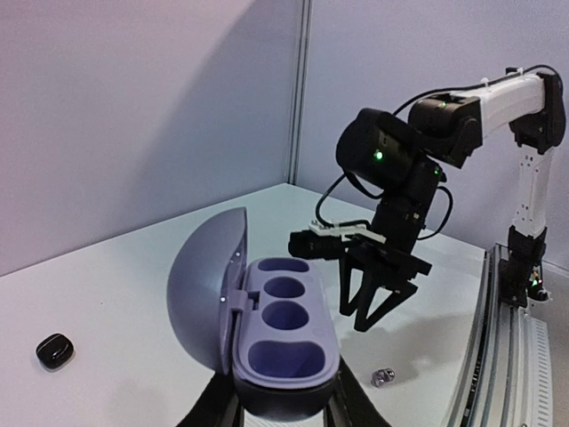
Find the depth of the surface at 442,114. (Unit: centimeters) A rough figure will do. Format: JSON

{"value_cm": 28}

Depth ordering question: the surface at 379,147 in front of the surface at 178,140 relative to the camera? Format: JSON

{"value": true}

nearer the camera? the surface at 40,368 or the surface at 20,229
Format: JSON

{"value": "surface at 40,368"}

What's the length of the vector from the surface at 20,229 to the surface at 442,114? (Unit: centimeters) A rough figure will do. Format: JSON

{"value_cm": 71}

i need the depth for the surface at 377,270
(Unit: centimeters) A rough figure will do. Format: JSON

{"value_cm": 29}

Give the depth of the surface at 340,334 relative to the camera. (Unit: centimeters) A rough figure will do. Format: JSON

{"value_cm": 42}

